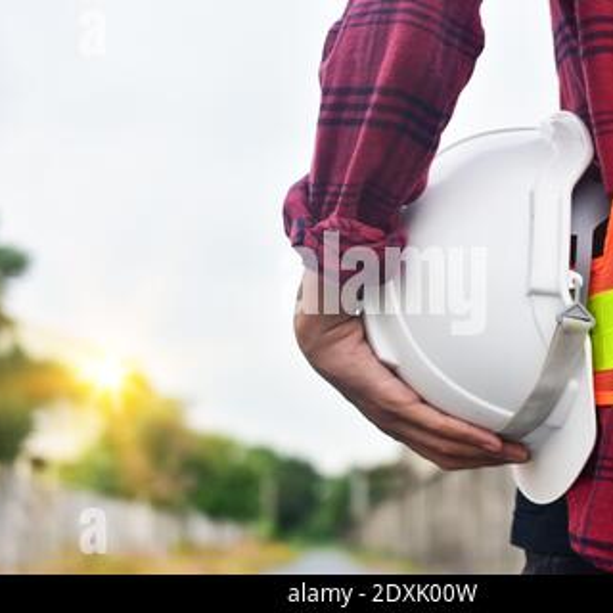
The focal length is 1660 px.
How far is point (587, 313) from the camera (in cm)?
116.6
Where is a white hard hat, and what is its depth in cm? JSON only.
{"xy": [506, 290], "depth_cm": 120.2}
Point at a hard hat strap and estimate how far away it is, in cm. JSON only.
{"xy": [554, 370], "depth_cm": 119.2}
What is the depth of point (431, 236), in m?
1.23
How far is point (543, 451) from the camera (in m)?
1.26
